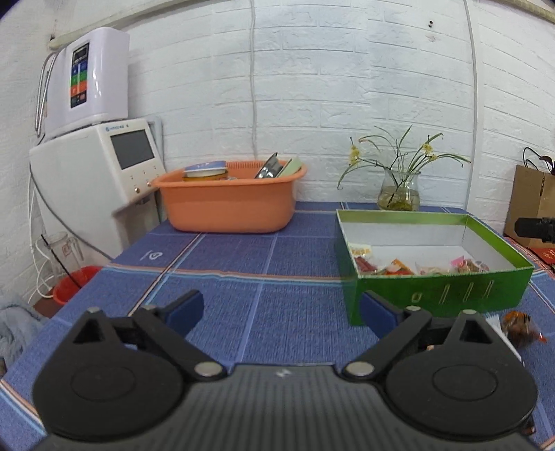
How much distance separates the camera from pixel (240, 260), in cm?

42.5 centimetres

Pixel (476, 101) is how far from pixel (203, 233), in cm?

85.3 centimetres

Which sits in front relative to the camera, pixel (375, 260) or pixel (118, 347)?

pixel (118, 347)

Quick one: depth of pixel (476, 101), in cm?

54.9 centimetres

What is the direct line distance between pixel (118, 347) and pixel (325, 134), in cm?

69.0 centimetres

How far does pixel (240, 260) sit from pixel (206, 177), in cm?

22.8 centimetres

